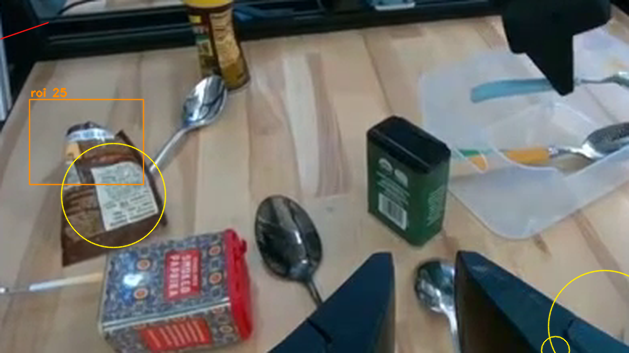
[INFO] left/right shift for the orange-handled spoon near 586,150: Right by 16 cm.
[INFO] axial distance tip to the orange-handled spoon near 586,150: 34 cm.
